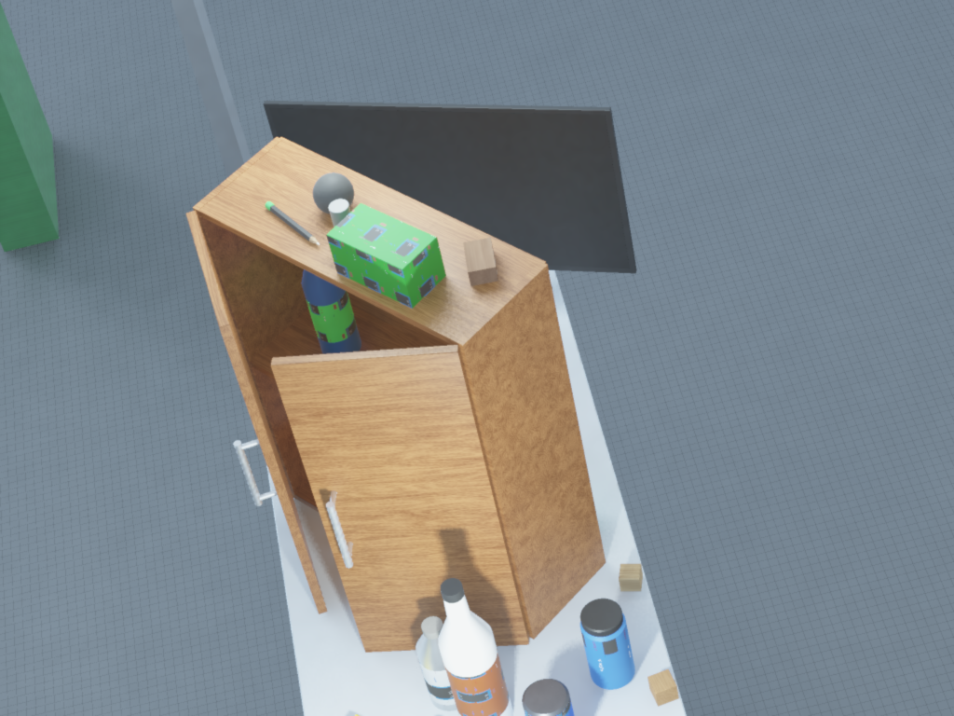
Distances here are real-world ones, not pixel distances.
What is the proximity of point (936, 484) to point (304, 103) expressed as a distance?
5.212 feet

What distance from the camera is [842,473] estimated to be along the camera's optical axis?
4.517 metres

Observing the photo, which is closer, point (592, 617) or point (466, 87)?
point (592, 617)

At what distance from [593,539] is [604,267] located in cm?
51.7

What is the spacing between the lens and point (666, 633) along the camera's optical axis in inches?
169.99

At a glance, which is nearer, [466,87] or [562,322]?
[562,322]

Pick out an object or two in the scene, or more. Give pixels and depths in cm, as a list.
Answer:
- pencil [291, 222]: 313.0 cm
- ball [332, 190]: 310.0 cm

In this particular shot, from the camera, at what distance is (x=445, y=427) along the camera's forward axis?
9.924ft

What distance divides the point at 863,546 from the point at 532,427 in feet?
4.719

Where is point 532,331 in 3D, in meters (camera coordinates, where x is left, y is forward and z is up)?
(-0.073, 3.038, 0.035)

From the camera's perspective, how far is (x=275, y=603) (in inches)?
178.08

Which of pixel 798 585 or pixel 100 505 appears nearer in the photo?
pixel 798 585

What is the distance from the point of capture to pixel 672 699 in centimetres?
324.9

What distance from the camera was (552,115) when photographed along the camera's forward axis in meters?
3.481

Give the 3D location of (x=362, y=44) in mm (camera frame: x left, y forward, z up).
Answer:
(284, 5721, 779)

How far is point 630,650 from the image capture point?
3.249 m

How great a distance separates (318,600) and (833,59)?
2.461 m

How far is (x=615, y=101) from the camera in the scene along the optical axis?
5.411 m
